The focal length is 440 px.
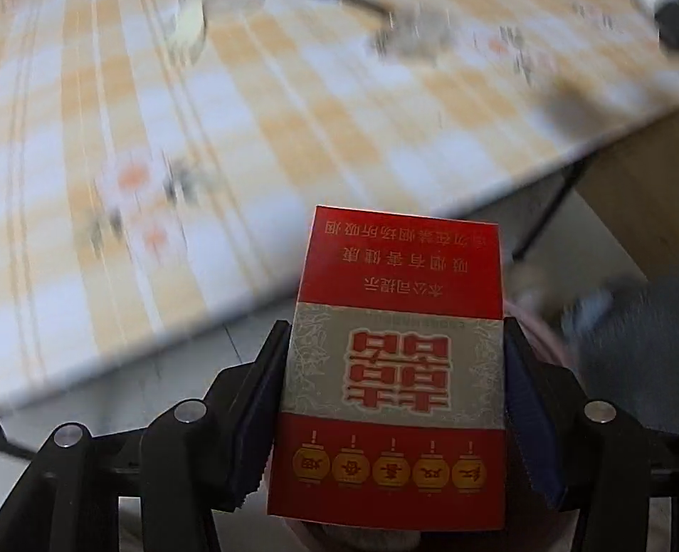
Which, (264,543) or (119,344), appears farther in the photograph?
(264,543)

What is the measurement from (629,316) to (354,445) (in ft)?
1.229

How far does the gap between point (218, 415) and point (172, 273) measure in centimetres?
10.1

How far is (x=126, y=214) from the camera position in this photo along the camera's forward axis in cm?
18.2

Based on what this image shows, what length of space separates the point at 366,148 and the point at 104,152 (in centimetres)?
13.7

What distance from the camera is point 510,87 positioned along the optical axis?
0.256 m

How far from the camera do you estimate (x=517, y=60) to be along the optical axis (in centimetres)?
27.5

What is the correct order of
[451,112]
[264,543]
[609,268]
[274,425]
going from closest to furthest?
[274,425], [451,112], [264,543], [609,268]

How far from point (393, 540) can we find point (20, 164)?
1.273 ft

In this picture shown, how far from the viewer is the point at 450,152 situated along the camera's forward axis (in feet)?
0.720

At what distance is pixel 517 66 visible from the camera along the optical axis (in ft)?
0.888

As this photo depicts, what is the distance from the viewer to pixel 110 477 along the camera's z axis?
7.3 centimetres

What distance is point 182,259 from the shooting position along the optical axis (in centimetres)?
17.5

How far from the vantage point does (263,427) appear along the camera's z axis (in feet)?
0.303

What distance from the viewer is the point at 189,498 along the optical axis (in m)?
0.061

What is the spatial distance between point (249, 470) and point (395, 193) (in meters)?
0.150

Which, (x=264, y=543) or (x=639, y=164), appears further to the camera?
(x=639, y=164)

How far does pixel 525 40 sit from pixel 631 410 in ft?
1.153

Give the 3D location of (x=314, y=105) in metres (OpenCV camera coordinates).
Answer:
(-0.015, -0.092, 0.225)

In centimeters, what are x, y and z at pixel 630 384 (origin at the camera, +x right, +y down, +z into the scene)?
(26.6, 11.3, 33.7)

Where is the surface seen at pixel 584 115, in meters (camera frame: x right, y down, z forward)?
(0.169, -0.107, 0.253)

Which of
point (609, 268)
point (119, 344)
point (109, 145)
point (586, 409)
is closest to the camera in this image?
point (586, 409)

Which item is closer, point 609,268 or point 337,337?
point 337,337
